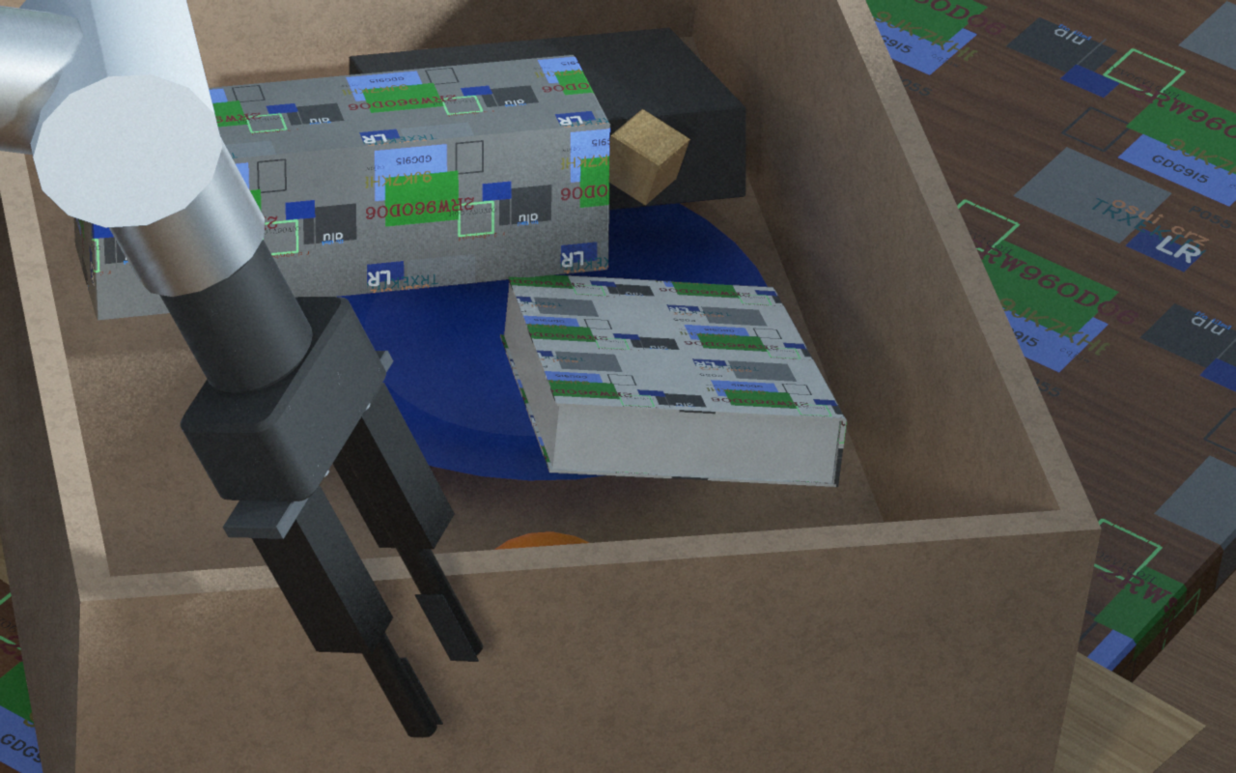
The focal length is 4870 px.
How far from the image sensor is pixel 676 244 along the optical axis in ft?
7.486

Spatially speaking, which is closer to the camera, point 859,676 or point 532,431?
point 859,676

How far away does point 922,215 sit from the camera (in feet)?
6.790

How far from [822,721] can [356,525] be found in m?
0.280

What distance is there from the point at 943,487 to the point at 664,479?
0.156 metres

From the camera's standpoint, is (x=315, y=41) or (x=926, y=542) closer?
(x=926, y=542)

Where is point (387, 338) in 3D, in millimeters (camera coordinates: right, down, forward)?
(-105, -22, 2223)

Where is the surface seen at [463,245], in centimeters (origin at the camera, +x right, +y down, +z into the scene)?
(-6.6, -6.0, 207.5)

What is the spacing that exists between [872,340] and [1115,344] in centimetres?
17.3

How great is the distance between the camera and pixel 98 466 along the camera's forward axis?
7.016 feet

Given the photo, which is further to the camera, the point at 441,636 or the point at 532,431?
the point at 532,431

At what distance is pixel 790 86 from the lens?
226.8cm

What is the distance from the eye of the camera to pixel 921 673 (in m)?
1.931

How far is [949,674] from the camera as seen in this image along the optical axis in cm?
193.4

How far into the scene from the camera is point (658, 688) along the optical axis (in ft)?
6.250

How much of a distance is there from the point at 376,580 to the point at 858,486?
0.393 m

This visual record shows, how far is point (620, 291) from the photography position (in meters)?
2.085
